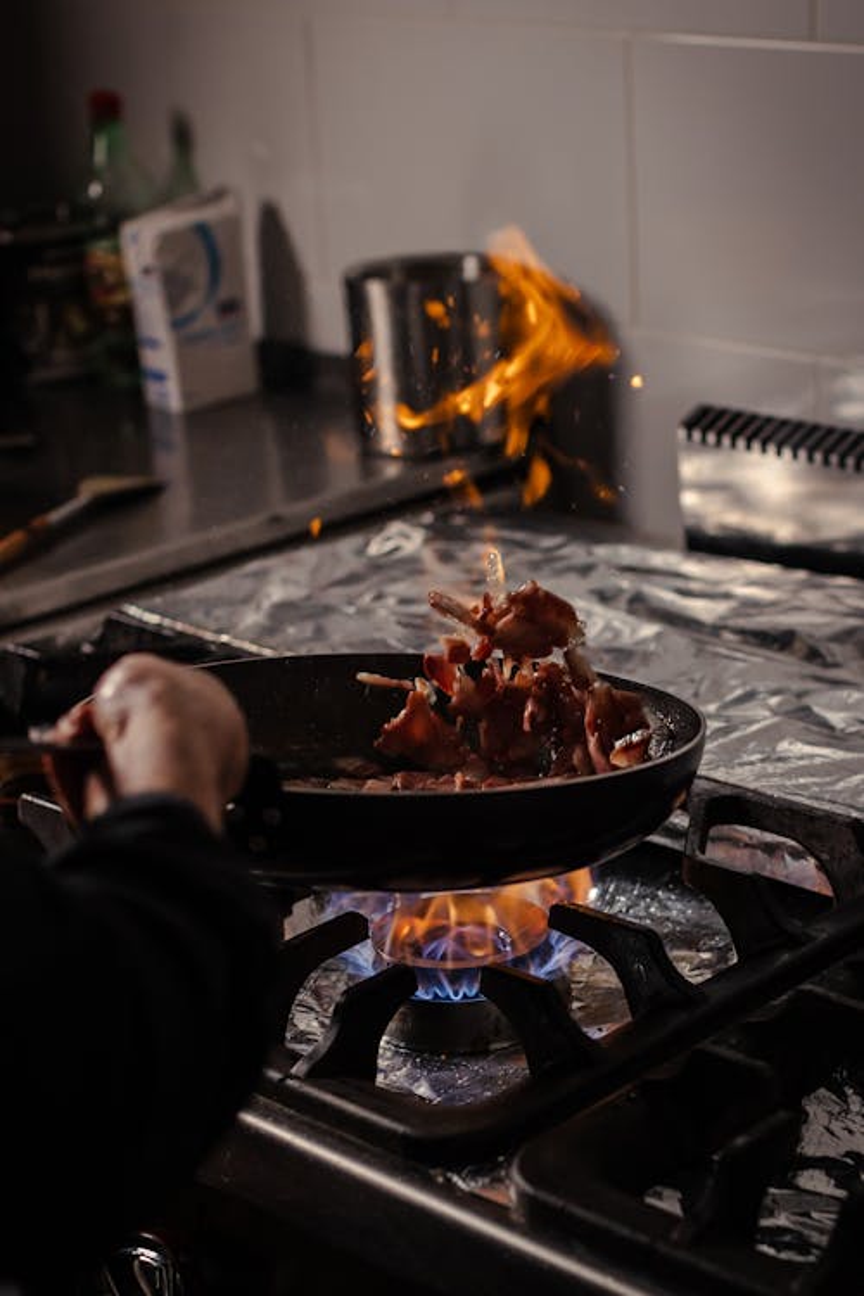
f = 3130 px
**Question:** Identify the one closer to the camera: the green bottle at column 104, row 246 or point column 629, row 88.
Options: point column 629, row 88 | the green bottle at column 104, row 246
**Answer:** point column 629, row 88

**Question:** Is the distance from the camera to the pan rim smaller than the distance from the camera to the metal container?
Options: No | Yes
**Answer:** Yes

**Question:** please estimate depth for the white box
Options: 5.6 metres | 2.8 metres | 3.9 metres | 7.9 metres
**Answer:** 2.8 metres

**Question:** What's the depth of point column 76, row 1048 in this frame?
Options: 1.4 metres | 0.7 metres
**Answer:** 1.4 metres

